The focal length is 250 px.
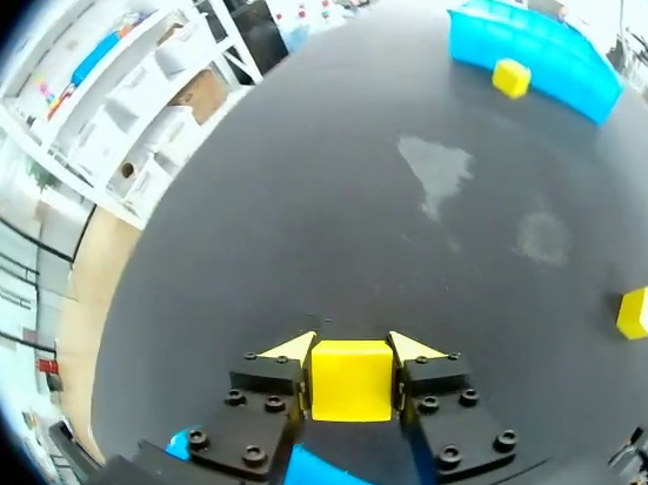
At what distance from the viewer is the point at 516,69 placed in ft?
0.476

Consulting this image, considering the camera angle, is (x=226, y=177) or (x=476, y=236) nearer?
(x=476, y=236)

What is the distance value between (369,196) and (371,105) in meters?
0.104

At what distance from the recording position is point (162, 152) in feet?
3.424

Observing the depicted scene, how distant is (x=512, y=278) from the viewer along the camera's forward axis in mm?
124

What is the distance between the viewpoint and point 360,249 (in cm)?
15.9

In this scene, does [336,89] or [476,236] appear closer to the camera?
[476,236]

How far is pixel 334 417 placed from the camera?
9.0 cm

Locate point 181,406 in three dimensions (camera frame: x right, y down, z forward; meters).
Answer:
(-0.127, 0.138, 0.151)

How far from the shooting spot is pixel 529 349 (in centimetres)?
10.5

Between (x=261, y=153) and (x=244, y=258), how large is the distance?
0.102 m

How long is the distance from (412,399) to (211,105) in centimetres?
167.0

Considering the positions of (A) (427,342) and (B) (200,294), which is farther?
(B) (200,294)

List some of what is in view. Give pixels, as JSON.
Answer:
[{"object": "mid-table yellow cube", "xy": [639, 311]}]

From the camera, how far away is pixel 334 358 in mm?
96

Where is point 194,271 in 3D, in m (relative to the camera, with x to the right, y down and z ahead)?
(-0.112, 0.025, 0.191)

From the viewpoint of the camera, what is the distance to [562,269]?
0.367ft

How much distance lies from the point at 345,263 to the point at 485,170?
0.128 metres
